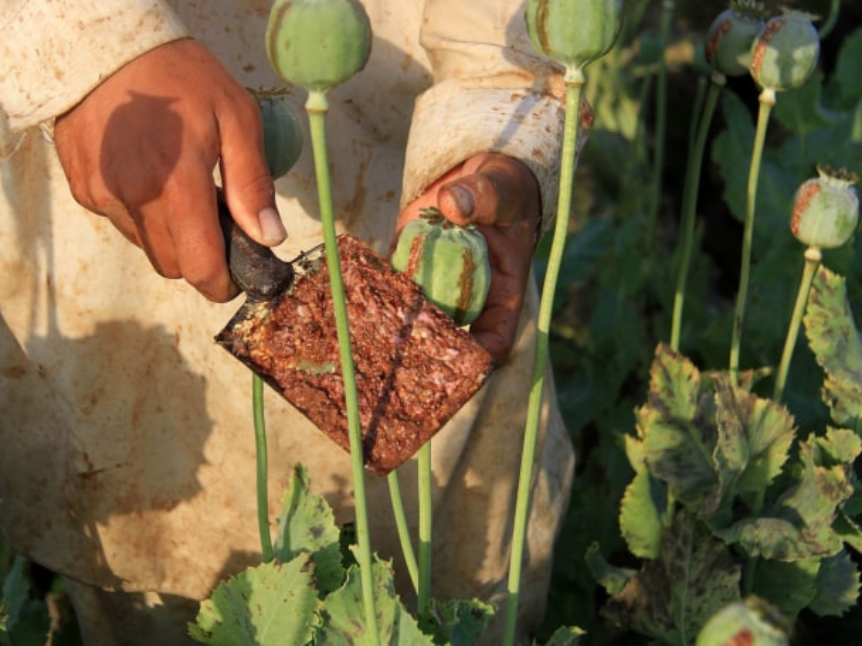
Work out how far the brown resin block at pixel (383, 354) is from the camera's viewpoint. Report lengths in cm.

The distance from the camera to the brown resin block at pixel (383, 354) is 104.9 centimeters.

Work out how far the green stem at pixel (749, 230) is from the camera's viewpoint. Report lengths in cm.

The distance from the camera to the green stem at pixel (749, 230) is 132.7 centimeters.

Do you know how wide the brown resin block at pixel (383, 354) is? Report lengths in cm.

The brown resin block at pixel (383, 354) has a width of 7.9 centimeters.

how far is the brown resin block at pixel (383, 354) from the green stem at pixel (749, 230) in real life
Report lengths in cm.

As the crow flies, the green stem at pixel (749, 230) to the brown resin block at pixel (383, 354) is 35.8 centimeters.

